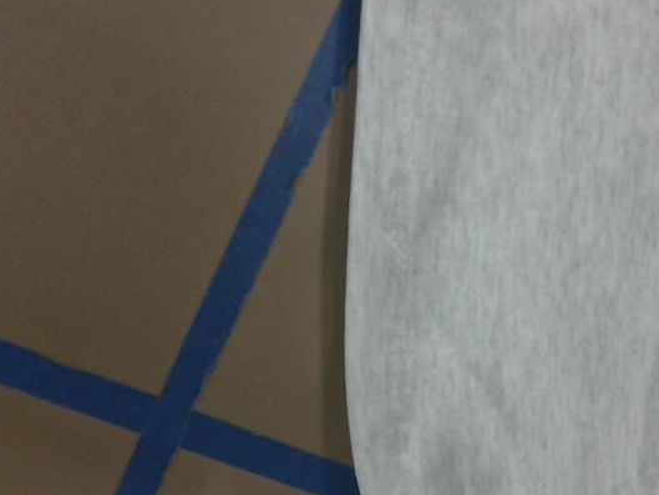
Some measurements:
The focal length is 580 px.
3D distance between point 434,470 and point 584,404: 0.050 metres
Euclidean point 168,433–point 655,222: 0.148 metres
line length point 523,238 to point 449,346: 0.037 metres
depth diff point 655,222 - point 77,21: 0.027 metres
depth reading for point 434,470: 0.150 metres
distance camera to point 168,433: 0.145 metres
